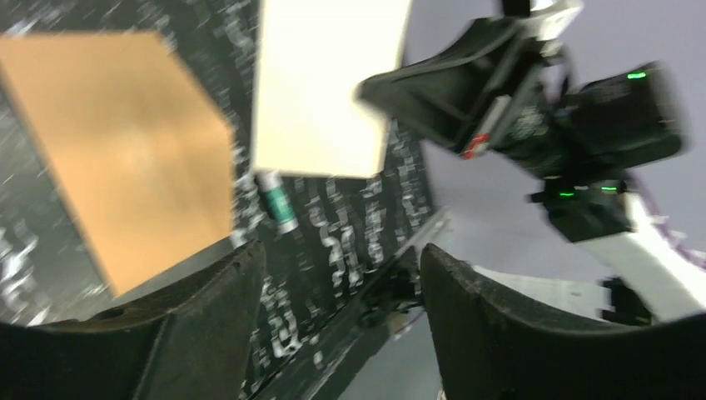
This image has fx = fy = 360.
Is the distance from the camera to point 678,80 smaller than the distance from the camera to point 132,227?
no

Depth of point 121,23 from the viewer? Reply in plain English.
The camera is separated from point 121,23 by 32.8 centimeters.

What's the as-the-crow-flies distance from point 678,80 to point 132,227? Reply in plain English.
Going straight from point 678,80 to point 132,227 covers 79.8 centimeters.

